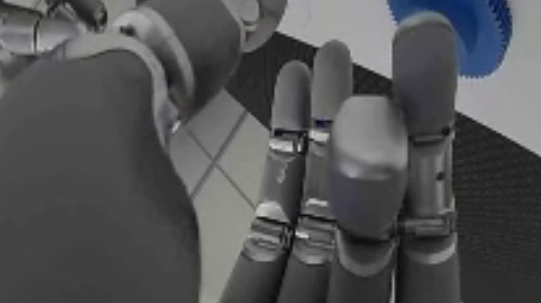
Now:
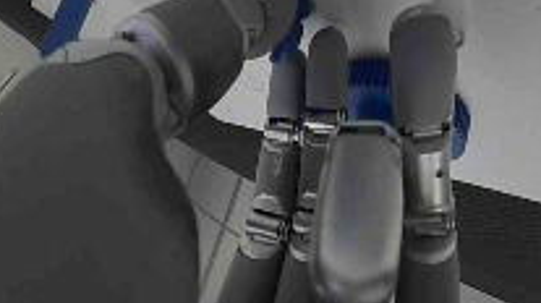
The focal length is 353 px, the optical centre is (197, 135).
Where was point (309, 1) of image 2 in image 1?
out of view
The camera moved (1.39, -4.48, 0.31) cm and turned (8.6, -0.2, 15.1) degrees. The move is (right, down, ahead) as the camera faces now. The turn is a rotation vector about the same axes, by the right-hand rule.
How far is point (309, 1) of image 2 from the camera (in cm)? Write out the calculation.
In image 1: out of view, so can't triangulate
Depth ≈ 11.4 cm
